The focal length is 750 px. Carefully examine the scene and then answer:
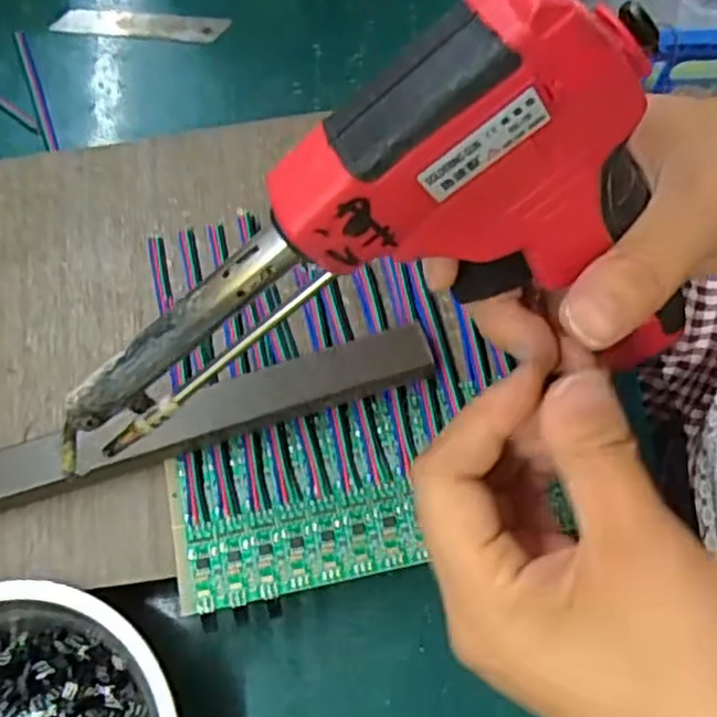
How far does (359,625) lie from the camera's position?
0.305m

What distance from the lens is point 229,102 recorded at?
0.402 meters

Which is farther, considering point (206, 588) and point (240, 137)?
point (240, 137)

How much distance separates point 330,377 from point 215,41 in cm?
23.6

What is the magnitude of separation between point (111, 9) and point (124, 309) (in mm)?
209

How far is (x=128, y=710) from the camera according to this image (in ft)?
0.949

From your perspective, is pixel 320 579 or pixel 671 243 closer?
pixel 671 243

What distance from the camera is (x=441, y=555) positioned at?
19.1 centimetres

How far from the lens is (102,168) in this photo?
1.141 ft

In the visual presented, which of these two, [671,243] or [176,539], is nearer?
[671,243]

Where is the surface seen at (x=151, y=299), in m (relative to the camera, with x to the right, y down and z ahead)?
(-0.090, -0.025, 0.324)

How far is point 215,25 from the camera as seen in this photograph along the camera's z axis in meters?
0.419

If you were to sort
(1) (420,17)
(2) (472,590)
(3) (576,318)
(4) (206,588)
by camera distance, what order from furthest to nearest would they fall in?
1. (1) (420,17)
2. (4) (206,588)
3. (3) (576,318)
4. (2) (472,590)

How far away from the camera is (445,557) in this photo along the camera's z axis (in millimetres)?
190

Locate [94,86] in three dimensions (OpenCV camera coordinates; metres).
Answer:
(-0.144, -0.148, 0.404)

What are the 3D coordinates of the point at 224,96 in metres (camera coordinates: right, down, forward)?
(-0.073, -0.142, 0.404)

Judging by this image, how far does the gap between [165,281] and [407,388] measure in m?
0.115

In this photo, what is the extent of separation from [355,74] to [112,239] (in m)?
0.167

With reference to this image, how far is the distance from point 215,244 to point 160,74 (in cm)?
13.4

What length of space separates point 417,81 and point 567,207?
0.059 m

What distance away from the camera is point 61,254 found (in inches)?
13.02

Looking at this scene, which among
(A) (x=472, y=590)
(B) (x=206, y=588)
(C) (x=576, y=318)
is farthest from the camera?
(B) (x=206, y=588)

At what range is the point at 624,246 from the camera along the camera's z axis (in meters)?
0.210
